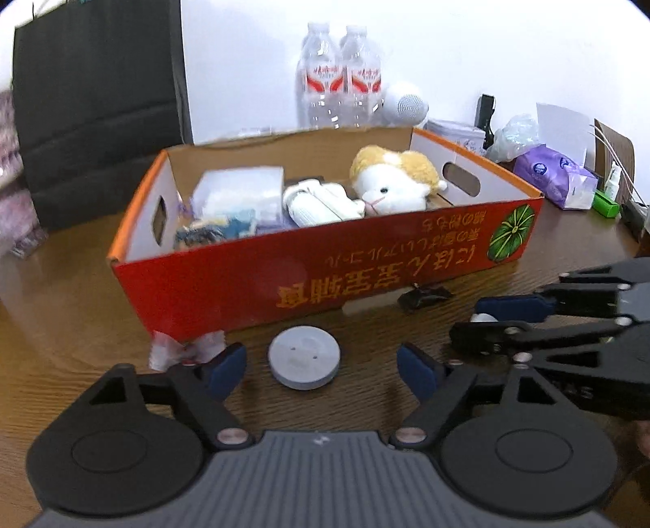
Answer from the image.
1. Cropping in from just one edge, from which edge, bottom or top, would the crinkled wrapper at (183,349) survive longer than the plush toy at (398,179)?
top
2. If the purple tissue pack at (561,175) were packed so it is in the same image column as the white round disc at (304,362), would that mean pushing it left?
yes
3. If my eyes are on the purple tissue pack at (561,175) and I'm where the camera is, should I glance left or right to spot the plush toy at (398,179)?
left
4. If the image is read out row by row starting from the top, is the white round disc at (304,362) reached before the purple tissue pack at (561,175)?
no
5. Which side of the crinkled wrapper at (183,349) is the inner side, facing the plush toy at (398,179), in the image, right or left?
right
6. Suppose the gripper picks items starting from the bottom of the frame and working up. Which of the white round disc at (304,362) or the purple tissue pack at (561,175) does it pick second?
the purple tissue pack
